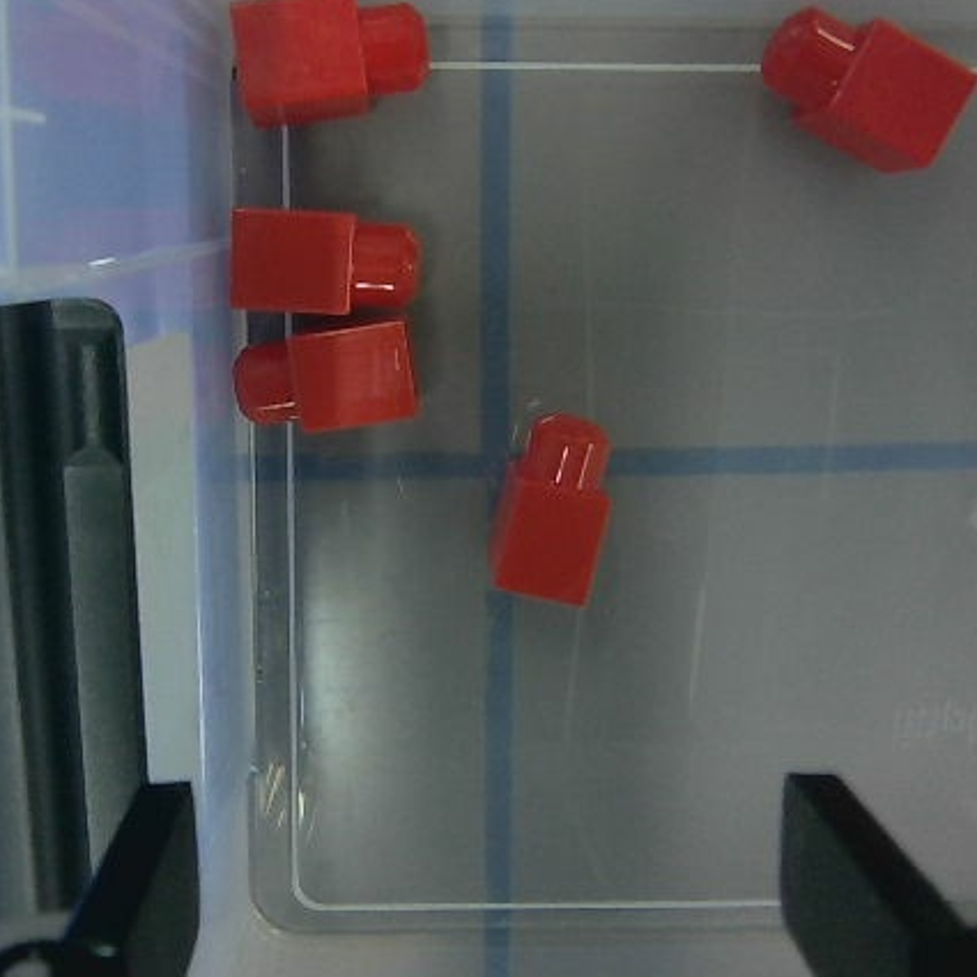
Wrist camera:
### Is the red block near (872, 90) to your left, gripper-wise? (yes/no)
no

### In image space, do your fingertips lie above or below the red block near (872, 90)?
below

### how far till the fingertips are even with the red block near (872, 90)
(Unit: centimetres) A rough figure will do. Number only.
17

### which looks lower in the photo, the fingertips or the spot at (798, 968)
the spot at (798, 968)

